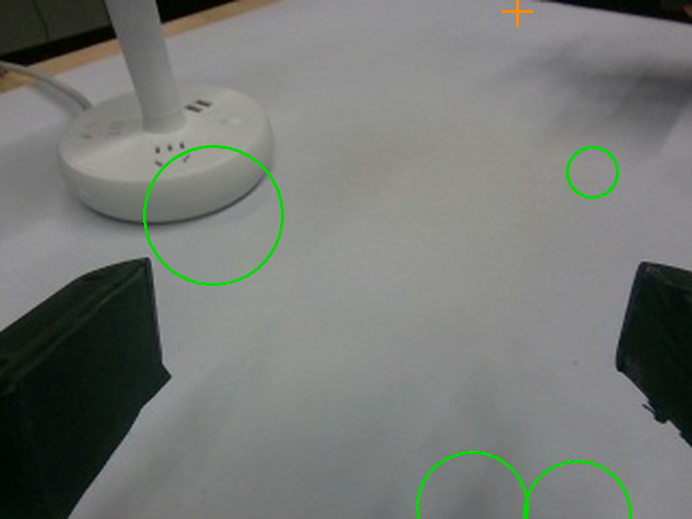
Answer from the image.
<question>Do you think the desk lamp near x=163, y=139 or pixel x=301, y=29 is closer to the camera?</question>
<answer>the desk lamp near x=163, y=139</answer>
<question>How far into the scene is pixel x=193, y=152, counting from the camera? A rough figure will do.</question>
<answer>approximately 10 in</answer>
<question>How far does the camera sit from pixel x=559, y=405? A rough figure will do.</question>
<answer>approximately 7 in</answer>
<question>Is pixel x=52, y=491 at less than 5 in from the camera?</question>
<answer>yes</answer>
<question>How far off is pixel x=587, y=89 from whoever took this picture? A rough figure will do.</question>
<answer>approximately 15 in</answer>
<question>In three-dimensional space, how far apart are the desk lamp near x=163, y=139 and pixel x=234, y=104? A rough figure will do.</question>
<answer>approximately 2 in</answer>
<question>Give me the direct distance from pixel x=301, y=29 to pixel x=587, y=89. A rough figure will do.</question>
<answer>approximately 11 in</answer>
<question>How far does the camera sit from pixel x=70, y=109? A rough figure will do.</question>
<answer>approximately 14 in</answer>
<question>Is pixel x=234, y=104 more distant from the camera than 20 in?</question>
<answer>no</answer>
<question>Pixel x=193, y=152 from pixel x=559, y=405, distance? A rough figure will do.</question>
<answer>approximately 8 in</answer>
